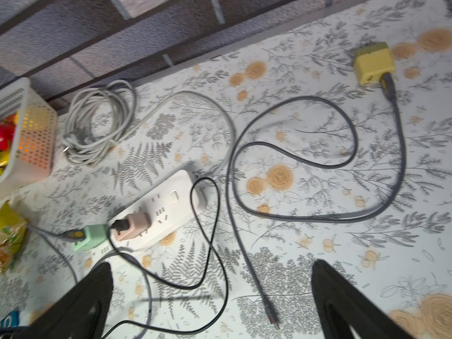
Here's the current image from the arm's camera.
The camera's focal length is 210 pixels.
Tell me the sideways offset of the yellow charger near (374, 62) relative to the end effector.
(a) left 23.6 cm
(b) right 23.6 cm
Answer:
(b) right 23.6 cm
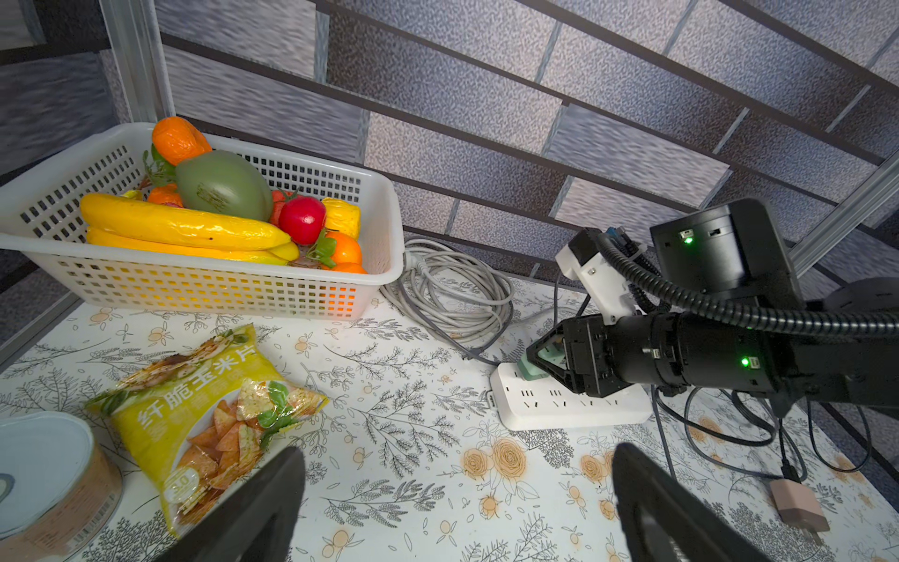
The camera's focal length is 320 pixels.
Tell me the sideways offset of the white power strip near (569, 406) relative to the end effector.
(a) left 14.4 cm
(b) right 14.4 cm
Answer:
(b) right 14.4 cm
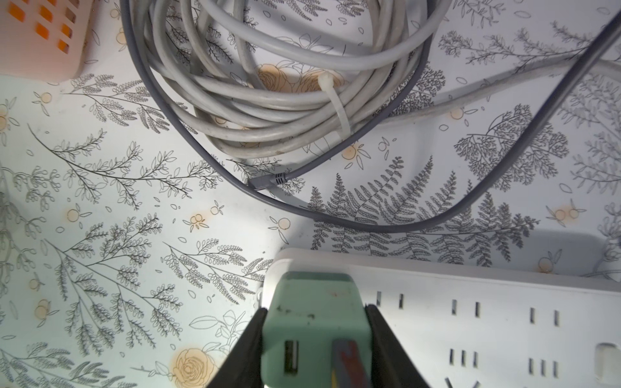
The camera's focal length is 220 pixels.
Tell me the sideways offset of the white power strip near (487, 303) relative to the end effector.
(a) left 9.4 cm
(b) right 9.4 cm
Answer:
(b) right 9.4 cm
